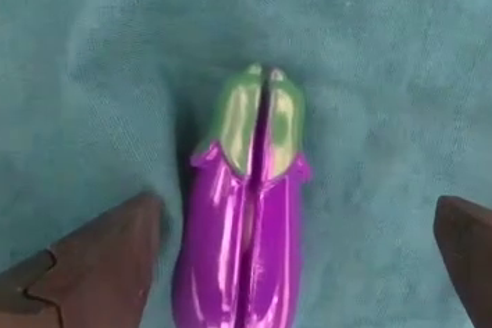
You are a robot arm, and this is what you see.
- Does reaching the purple eggplant near (x=243, y=224) mean moving the hand left or right?
= left
- How far is the purple eggplant near (x=243, y=224) from where the picture was taken (inches)? Just the number.
= 4.2
